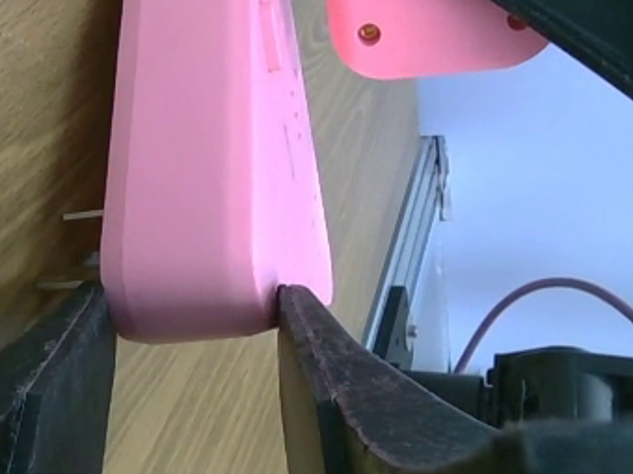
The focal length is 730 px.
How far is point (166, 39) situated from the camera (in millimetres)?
149

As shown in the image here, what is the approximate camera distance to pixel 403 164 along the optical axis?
577 mm

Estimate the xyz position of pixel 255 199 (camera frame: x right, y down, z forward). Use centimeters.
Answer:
(-1.2, -0.7, 13.6)

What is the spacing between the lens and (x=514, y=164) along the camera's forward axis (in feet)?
2.317

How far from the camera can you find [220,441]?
0.802 ft

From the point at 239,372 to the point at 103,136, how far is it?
0.116 m

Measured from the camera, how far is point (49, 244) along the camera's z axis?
0.152m

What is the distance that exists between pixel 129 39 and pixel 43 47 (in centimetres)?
1.8

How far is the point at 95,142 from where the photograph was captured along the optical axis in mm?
168

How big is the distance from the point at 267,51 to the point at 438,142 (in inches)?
21.81

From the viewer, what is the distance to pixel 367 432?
0.244 ft

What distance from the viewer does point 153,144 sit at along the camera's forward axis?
0.139 meters

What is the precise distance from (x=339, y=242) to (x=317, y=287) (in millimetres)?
195

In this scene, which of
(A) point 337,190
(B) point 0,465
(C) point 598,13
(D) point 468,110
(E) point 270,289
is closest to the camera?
(B) point 0,465

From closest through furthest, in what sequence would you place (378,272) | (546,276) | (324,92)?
(324,92), (378,272), (546,276)

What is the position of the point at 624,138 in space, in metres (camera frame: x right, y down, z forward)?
(0.267, -0.087, 0.669)

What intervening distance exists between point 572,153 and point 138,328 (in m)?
0.620

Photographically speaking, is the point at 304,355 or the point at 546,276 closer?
the point at 304,355

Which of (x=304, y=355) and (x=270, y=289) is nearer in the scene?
(x=304, y=355)

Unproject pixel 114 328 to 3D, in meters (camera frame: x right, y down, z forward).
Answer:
(-0.038, 0.017, 0.135)

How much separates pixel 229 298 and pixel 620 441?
99mm

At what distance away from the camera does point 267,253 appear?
0.444 ft

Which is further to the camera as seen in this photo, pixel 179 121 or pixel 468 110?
pixel 468 110
